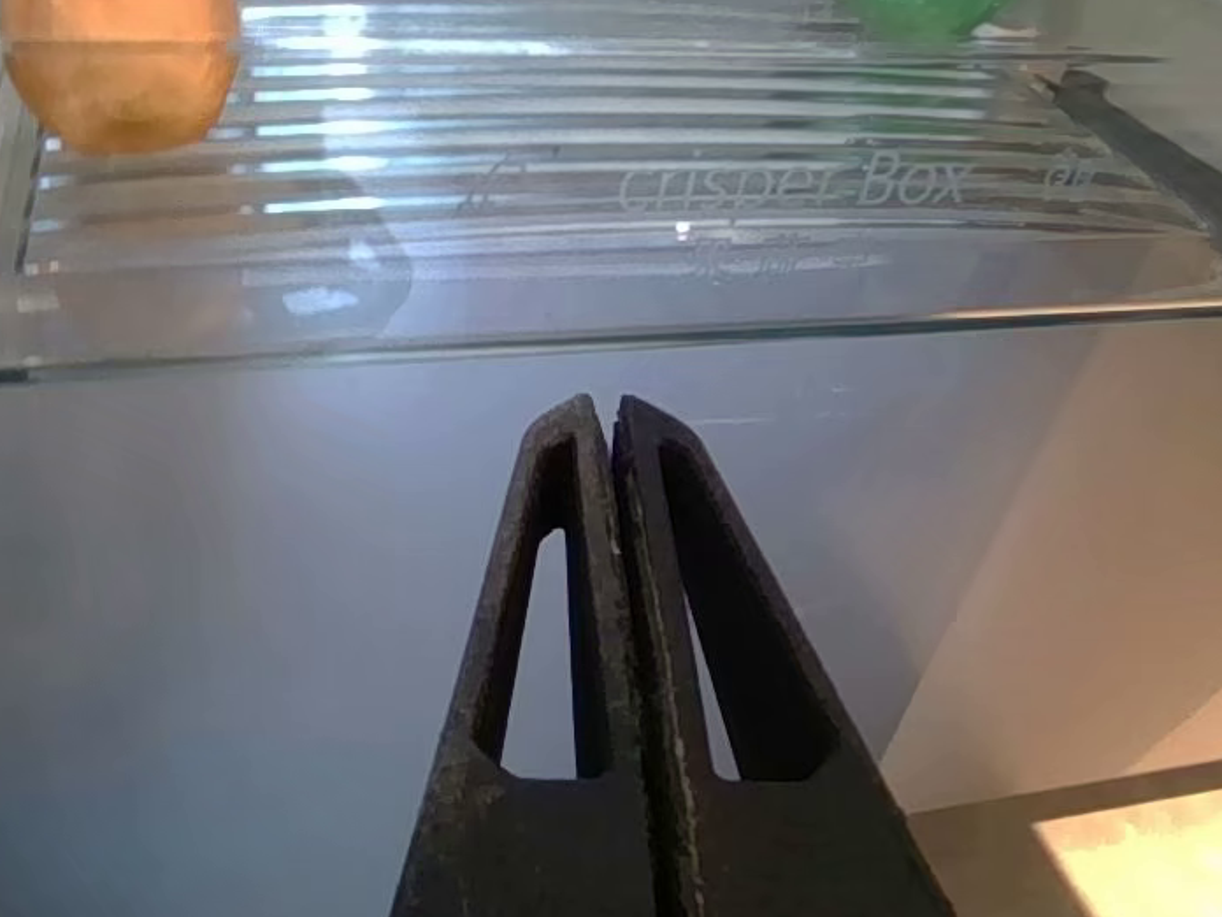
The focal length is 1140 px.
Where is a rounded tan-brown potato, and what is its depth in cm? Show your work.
Pixel: (122, 25)
Endpoints: (0, 25), (237, 25)
Size in pixels = 237 - 0 = 237 px
Actual size: about 6.0 cm
Depth = focal length * actual size / size in pixels = 1140 * 6.0 / 237 = 28.9 cm
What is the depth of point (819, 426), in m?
0.572
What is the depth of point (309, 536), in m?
0.543
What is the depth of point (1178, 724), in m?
1.058
